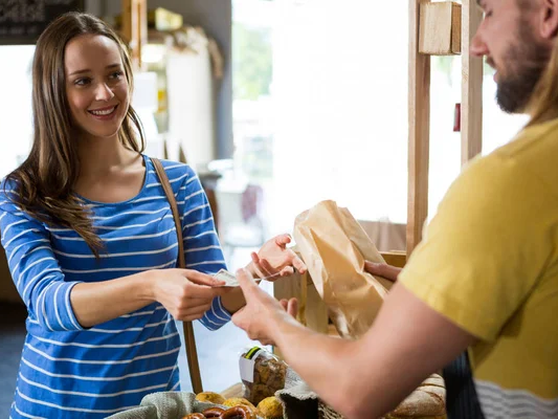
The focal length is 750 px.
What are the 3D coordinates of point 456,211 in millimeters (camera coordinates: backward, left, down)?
(-882, -209, 2)

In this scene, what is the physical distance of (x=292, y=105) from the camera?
18.6 feet

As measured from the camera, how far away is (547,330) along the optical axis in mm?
928

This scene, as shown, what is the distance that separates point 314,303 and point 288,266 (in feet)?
0.54

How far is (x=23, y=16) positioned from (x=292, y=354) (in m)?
5.99

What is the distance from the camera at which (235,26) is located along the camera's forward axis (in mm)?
6435

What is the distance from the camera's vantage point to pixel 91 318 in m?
1.70

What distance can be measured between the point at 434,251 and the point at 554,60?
0.30 meters

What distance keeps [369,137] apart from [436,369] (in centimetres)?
418

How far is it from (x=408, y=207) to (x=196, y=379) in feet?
2.51

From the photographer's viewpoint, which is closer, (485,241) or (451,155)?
(485,241)

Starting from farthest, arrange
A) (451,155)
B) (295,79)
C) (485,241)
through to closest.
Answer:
(295,79), (451,155), (485,241)

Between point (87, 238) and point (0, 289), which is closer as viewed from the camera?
point (87, 238)

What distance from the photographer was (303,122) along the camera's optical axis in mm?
5549

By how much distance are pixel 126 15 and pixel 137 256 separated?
4.63 metres

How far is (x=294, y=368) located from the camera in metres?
1.05

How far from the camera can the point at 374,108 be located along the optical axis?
16.3 ft

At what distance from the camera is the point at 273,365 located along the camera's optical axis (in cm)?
185

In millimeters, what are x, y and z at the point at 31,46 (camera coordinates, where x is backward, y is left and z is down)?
(-6384, 2085, -1374)

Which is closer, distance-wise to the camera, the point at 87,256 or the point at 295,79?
the point at 87,256

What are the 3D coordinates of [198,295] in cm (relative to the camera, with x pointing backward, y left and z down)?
(-156, 17, 18)

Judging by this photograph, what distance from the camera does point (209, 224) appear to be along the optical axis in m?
2.07

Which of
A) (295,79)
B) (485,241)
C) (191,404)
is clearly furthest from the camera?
(295,79)
